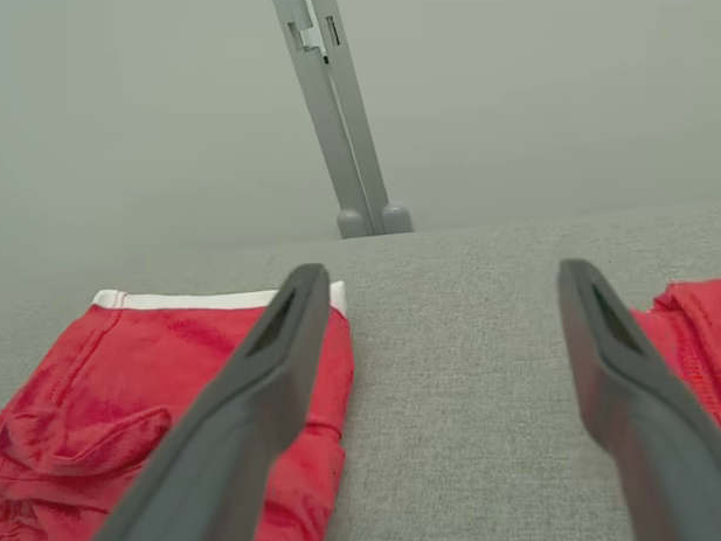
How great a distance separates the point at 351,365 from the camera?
0.323 meters

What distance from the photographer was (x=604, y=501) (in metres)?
0.230

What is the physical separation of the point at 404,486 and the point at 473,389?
0.205ft

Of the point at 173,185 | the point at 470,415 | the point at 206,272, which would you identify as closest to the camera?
the point at 470,415

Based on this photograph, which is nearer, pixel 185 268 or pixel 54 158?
pixel 185 268

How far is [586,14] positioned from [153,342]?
22.73 inches

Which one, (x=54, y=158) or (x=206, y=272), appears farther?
(x=54, y=158)

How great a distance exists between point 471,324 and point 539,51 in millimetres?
456

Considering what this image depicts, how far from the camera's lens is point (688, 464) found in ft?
0.216

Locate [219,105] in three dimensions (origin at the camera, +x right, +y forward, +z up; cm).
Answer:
(-19.1, 79.8, 22.5)

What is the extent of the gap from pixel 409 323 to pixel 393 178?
0.467m

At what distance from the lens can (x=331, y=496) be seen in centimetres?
25.6

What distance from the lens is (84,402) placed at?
283 millimetres

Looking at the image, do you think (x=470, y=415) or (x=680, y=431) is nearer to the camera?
(x=680, y=431)

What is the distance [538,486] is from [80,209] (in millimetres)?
896

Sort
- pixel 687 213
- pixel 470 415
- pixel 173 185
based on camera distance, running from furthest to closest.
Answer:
pixel 173 185 → pixel 687 213 → pixel 470 415

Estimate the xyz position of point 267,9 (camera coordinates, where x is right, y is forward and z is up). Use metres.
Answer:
(-0.115, 0.710, 0.323)

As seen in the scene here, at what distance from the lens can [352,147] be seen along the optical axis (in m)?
0.788

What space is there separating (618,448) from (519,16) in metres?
0.664

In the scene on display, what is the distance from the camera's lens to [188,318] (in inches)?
13.35

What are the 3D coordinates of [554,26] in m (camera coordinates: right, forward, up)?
(0.226, 0.636, 0.284)

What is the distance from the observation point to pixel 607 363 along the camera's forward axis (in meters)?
0.082

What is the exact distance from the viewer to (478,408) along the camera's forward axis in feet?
0.937
